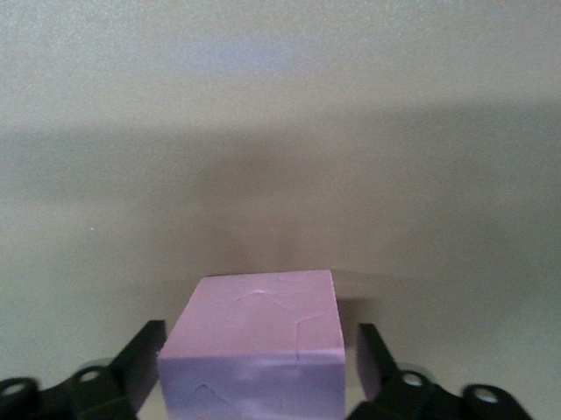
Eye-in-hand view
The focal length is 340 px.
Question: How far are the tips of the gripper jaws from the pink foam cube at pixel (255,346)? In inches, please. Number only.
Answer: 2.2

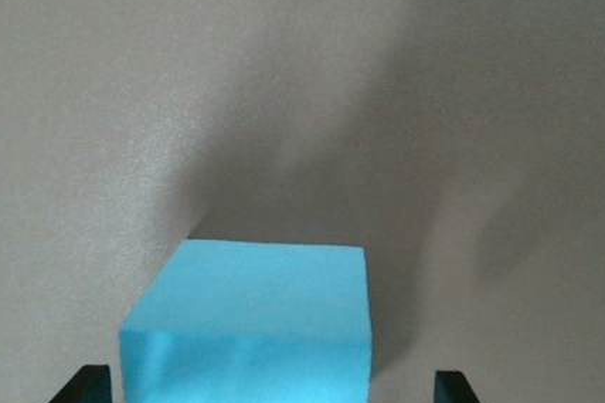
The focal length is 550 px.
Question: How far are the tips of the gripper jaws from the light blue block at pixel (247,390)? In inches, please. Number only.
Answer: 1.3

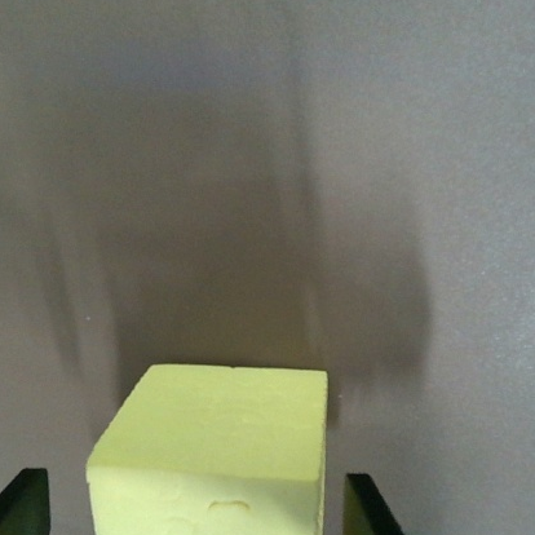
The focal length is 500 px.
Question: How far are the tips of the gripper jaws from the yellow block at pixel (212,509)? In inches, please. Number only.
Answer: 1.7

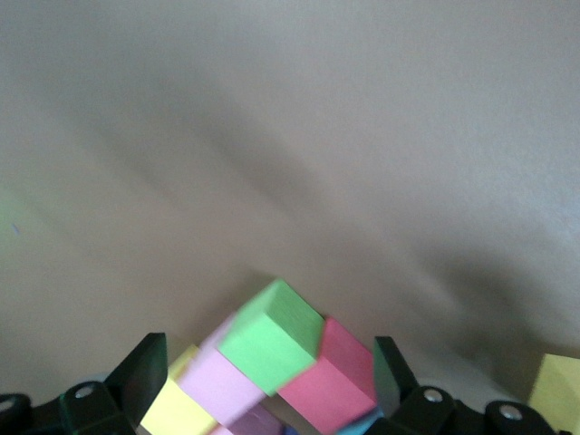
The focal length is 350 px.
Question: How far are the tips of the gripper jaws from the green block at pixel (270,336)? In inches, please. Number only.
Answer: 4.8

